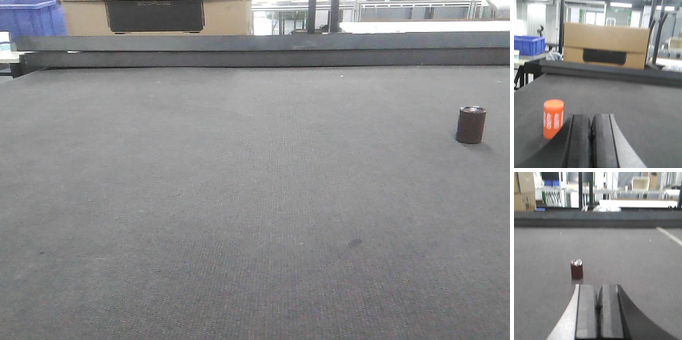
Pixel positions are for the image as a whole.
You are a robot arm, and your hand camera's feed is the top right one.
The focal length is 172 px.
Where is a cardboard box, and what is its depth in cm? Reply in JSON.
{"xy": [606, 45], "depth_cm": 92.5}
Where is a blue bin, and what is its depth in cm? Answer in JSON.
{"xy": [523, 45], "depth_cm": 150.9}
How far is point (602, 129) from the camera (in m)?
0.094
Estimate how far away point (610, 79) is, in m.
0.925
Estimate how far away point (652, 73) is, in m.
0.966
